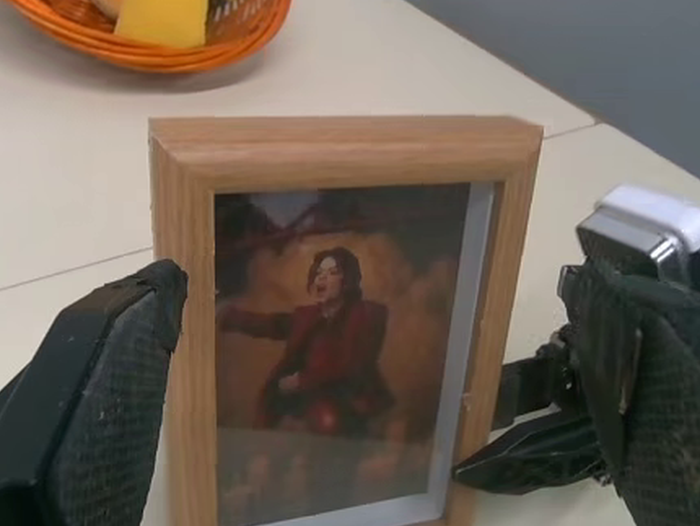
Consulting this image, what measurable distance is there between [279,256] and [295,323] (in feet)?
0.078

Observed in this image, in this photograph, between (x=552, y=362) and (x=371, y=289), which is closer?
(x=371, y=289)

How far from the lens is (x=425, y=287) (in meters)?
0.205

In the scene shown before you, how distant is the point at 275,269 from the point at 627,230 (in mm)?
129

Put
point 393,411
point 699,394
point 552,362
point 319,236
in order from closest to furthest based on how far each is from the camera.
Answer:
point 699,394 < point 319,236 < point 393,411 < point 552,362

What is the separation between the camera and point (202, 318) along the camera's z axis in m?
0.170

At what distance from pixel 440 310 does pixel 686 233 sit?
86mm

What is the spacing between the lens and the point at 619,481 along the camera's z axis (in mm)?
86

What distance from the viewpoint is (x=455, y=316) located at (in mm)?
214

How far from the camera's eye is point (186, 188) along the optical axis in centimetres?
15.2

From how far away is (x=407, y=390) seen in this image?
0.724 feet

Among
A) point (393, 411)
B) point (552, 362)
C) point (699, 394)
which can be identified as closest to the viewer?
point (699, 394)

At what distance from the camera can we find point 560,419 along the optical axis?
9.94 inches

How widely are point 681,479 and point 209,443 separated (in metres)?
0.142

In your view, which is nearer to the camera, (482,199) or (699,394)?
(699,394)

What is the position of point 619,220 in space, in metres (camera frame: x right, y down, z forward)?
(0.096, -0.015, 0.234)

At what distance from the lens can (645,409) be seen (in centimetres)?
8.0

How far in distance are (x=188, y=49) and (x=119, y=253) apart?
0.640 feet

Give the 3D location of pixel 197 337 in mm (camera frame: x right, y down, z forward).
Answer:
(-41, 20, 171)

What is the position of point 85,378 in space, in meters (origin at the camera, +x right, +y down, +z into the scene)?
(-0.028, 0.012, 0.066)

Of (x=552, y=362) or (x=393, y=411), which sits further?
(x=552, y=362)

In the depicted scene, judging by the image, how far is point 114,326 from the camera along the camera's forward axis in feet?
0.247

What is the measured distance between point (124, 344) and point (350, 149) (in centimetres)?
10.4
